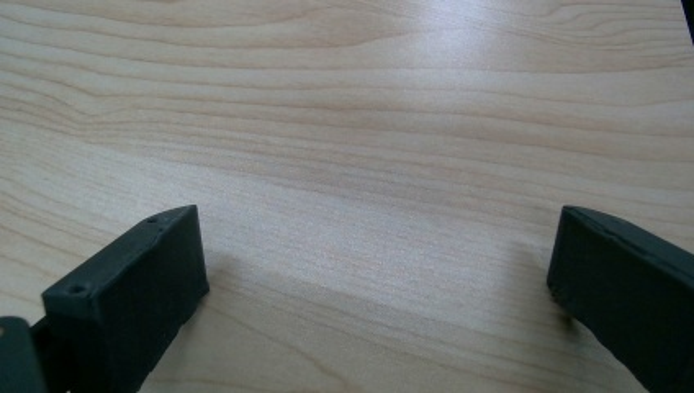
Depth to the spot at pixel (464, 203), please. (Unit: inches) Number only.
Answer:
4.2
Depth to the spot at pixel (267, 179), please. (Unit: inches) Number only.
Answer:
4.4
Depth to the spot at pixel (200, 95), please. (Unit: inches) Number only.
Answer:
5.0
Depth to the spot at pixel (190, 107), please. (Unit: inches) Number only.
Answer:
4.9
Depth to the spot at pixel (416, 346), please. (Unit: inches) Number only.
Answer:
3.6
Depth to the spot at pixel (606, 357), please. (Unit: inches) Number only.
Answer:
3.5
